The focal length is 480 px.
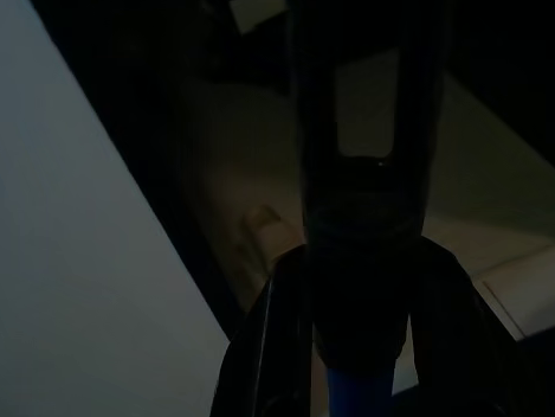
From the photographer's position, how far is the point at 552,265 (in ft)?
2.769

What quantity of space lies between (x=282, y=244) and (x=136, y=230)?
0.534m

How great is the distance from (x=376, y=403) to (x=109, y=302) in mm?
455

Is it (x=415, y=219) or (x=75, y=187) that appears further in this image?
(x=75, y=187)

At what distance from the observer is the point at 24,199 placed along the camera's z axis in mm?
430

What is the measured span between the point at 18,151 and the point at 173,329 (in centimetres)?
26.9

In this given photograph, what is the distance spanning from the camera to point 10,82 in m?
0.367

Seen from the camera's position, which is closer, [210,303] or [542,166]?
[210,303]

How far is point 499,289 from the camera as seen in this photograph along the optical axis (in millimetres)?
841

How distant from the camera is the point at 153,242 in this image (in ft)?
1.611

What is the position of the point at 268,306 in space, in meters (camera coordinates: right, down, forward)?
(-0.001, 0.016, 0.081)

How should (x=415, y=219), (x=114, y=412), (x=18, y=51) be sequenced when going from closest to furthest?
(x=415, y=219) → (x=18, y=51) → (x=114, y=412)

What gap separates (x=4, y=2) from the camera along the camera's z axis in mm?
333

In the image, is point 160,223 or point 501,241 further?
point 501,241

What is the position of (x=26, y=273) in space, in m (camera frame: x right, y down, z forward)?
(-0.234, 0.060, 0.478)

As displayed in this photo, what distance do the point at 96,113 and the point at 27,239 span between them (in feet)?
0.473

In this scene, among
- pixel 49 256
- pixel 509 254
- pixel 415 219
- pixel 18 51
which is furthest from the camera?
pixel 509 254

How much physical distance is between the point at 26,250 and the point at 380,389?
428 mm

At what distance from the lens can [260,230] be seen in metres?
1.036

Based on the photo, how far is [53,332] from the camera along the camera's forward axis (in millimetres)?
533

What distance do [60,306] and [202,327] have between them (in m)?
0.156

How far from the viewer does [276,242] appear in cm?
99.5

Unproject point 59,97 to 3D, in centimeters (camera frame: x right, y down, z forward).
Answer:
(-16.8, -8.6, 38.2)
